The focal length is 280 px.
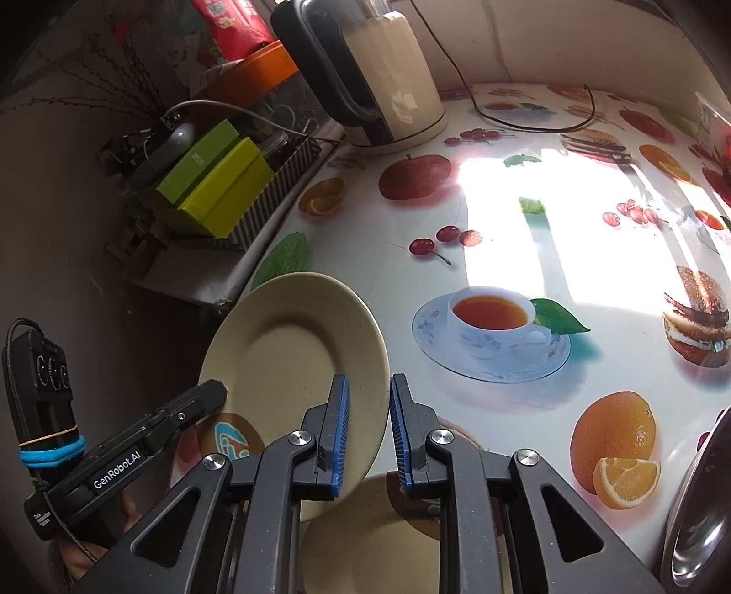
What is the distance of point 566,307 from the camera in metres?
0.154

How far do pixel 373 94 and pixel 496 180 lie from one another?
16.8cm

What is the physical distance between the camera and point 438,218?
0.774 ft

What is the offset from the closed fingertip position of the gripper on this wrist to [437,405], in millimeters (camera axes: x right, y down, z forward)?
(44, 23, 37)

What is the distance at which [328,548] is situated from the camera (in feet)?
0.439

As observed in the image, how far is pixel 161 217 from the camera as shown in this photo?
0.462m

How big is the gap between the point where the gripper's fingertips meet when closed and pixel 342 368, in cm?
1.6

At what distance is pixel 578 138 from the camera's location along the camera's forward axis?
20.9cm

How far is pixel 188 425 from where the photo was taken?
0.457ft

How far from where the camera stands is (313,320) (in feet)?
0.502

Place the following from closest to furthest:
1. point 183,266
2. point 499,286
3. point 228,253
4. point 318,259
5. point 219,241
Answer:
1. point 499,286
2. point 318,259
3. point 219,241
4. point 228,253
5. point 183,266

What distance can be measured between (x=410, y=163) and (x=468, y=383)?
25.2 centimetres

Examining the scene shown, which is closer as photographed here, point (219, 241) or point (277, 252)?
point (277, 252)

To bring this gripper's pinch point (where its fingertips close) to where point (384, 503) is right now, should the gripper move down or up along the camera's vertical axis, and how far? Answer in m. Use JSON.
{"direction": "down", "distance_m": 0.073}

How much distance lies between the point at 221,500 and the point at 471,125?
0.411m

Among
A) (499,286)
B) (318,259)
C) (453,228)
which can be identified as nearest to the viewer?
(499,286)

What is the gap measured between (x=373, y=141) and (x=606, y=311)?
1.026ft

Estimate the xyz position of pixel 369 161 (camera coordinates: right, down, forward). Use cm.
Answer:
(0.5, -19.4, 33.0)

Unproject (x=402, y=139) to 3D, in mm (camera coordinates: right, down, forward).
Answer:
(46, -212, 300)

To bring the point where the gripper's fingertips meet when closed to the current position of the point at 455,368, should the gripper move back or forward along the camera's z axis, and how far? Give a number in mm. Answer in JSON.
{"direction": "forward", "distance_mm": 43}

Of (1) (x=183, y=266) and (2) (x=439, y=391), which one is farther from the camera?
(1) (x=183, y=266)

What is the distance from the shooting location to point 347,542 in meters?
0.134

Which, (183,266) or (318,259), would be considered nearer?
(318,259)

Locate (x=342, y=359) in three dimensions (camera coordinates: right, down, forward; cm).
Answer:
(-1.1, 2.4, 13.6)

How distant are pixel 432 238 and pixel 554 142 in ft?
0.666

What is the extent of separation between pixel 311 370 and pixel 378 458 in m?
0.077

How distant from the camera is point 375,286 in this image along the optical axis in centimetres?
23.0
